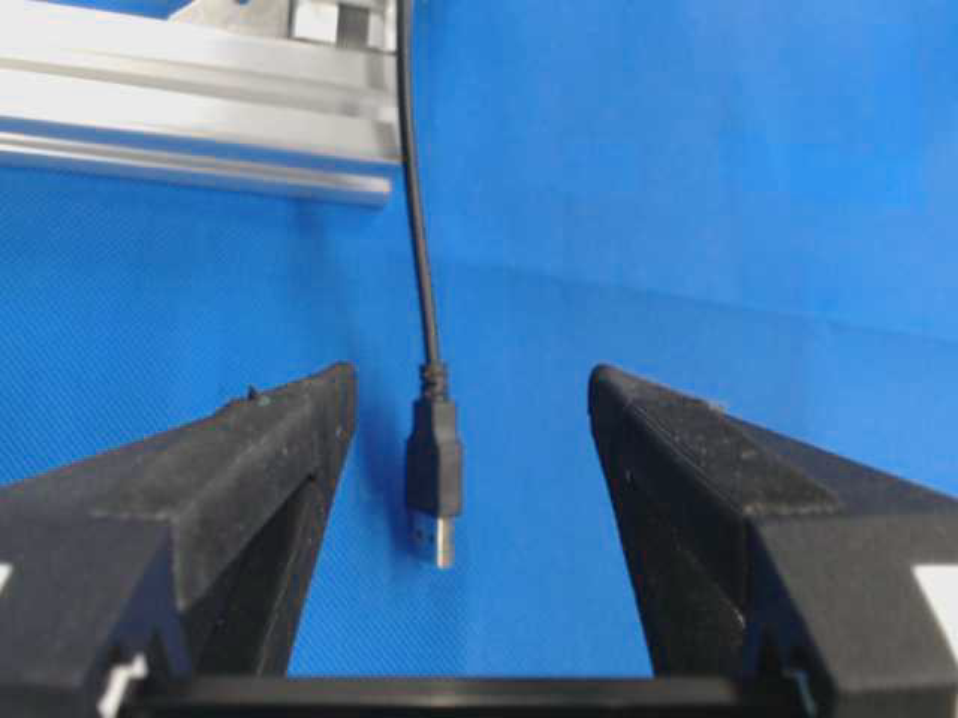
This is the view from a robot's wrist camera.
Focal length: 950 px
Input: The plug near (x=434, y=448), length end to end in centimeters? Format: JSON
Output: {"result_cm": 4.6}
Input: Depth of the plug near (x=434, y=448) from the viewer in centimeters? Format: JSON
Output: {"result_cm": 21.8}
